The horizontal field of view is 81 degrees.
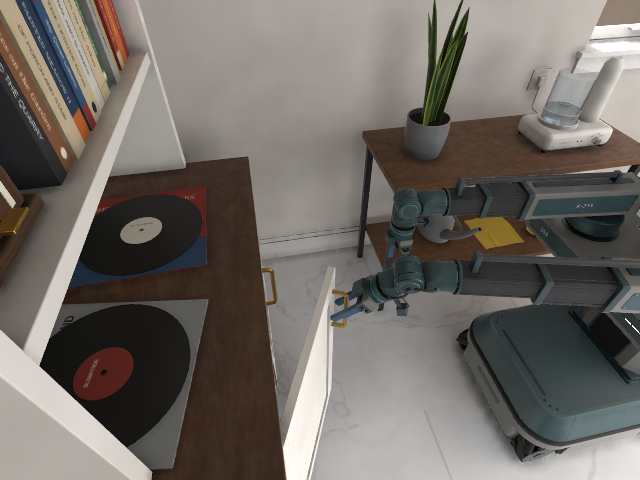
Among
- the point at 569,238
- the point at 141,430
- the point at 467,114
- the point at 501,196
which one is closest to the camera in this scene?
the point at 141,430

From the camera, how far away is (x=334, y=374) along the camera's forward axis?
149.1 centimetres

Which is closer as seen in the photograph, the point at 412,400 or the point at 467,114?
the point at 412,400

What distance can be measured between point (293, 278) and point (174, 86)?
98.5cm

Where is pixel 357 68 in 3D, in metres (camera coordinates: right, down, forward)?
(0.139, -0.634, 1.383)

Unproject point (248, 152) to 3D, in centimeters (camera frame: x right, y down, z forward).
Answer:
(-29.2, -35.7, 152.8)

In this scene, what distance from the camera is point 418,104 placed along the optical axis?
1532 mm

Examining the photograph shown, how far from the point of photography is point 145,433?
594 mm

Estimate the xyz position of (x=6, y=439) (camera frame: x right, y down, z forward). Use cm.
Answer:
(-29.9, 19.0, 35.6)

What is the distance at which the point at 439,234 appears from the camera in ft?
5.496

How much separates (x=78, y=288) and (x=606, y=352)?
157.7 centimetres

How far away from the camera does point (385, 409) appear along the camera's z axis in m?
1.391

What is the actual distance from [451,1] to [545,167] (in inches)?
25.92

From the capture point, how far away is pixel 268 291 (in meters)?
1.796

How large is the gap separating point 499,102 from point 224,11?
1.156 meters

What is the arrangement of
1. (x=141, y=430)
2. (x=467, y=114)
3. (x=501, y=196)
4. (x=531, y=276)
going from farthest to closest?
(x=467, y=114) → (x=501, y=196) → (x=531, y=276) → (x=141, y=430)

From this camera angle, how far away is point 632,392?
1.170m

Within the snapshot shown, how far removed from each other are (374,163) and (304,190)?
339mm

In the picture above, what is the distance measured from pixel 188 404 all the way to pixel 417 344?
1157 mm

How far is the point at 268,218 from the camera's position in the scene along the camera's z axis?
1.783 metres

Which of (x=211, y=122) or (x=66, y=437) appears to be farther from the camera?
(x=211, y=122)

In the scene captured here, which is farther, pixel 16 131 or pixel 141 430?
pixel 141 430

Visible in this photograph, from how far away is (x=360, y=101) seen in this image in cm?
147.3
